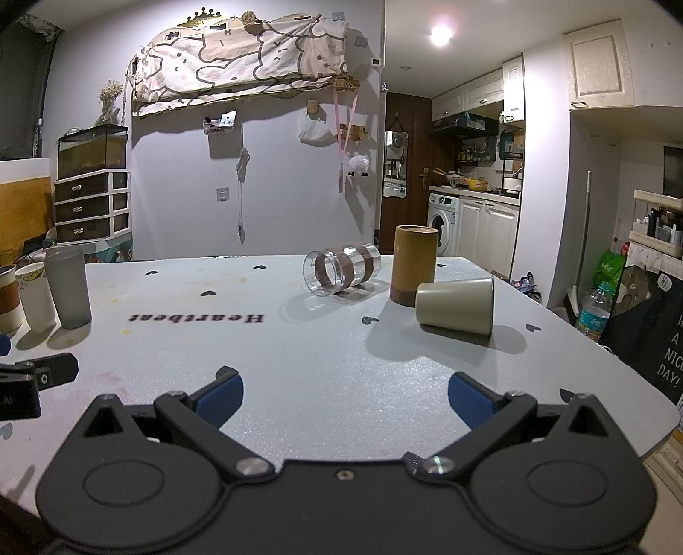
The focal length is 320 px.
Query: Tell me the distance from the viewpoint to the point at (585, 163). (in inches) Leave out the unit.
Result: 50.4
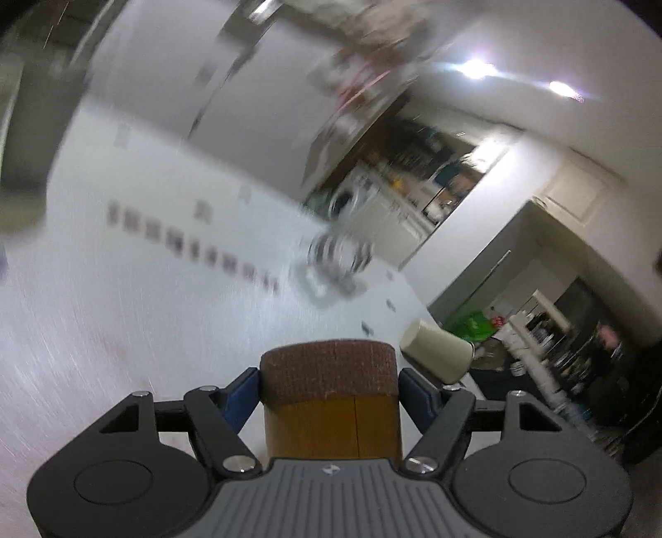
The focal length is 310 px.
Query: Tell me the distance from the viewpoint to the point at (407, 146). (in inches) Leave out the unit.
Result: 127.6
